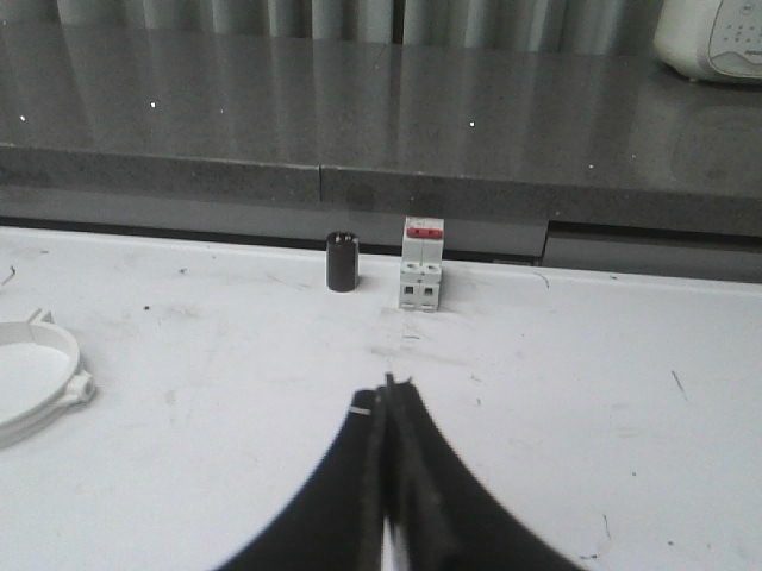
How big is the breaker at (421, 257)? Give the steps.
Physical span ≈ 8.3 cm
Endpoints: (419, 308), (424, 218)
Span in pixels = sqrt((424 - 419)^2 + (308 - 218)^2) = 90 px
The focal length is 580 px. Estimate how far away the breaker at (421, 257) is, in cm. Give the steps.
Depth = focal length * physical span / span in pixels = 580 * 8.3 / 90 = 53.5 cm
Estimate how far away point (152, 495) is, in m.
0.357
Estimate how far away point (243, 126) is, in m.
0.651
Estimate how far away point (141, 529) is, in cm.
33.7
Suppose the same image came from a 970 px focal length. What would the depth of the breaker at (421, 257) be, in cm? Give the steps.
Depth = focal length * physical span / span in pixels = 970 * 8.3 / 90 = 89.5 cm
